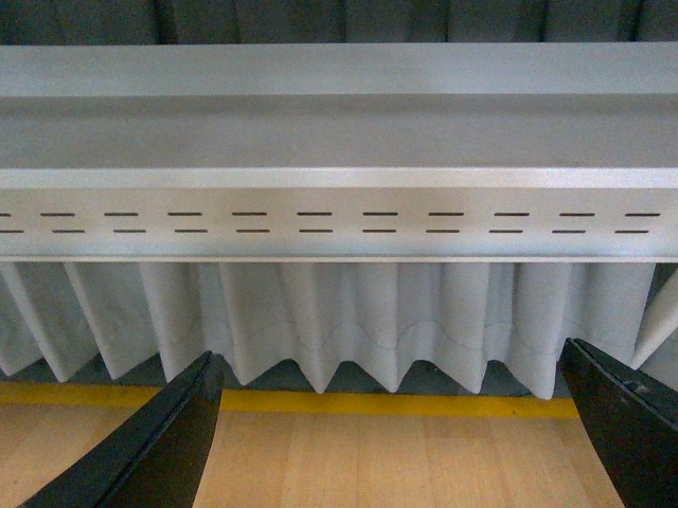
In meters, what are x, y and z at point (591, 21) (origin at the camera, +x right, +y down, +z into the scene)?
(0.318, -0.300, 0.526)

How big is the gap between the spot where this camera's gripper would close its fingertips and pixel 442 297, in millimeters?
680

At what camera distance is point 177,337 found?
0.73 meters

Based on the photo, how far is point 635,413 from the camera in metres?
0.07

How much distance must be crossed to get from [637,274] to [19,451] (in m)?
1.06

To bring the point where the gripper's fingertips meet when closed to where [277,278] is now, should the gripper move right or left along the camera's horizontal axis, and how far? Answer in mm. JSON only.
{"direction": "left", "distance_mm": 119}

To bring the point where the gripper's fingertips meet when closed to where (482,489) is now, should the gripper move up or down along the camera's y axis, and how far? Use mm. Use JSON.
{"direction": "down", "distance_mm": 344}

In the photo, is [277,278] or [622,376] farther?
[277,278]

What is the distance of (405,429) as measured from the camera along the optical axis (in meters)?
0.75

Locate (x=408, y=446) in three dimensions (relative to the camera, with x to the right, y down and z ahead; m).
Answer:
(0.119, 0.324, 0.727)

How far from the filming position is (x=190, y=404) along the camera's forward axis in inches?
3.27

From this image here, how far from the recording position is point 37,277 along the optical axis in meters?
0.74

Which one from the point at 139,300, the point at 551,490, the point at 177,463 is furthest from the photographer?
the point at 139,300

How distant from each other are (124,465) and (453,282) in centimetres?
68.8

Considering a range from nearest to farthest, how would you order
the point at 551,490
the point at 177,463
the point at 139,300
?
the point at 177,463, the point at 551,490, the point at 139,300

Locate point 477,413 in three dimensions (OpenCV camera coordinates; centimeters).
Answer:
(25.4, 28.4, 77.2)

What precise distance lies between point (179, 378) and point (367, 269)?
2.021 feet

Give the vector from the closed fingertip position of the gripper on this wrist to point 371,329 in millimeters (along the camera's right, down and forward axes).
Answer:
(47, 100, 630)

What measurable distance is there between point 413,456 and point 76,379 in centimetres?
66.2

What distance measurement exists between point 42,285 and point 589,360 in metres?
0.89

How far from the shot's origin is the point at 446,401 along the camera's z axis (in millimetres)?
794

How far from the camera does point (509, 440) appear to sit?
72.6 cm

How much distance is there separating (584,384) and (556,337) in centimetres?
67.8

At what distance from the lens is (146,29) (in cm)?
54.4

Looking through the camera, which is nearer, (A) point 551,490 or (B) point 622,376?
(B) point 622,376

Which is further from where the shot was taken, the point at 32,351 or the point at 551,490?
the point at 32,351

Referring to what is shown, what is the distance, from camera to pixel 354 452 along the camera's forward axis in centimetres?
71.8
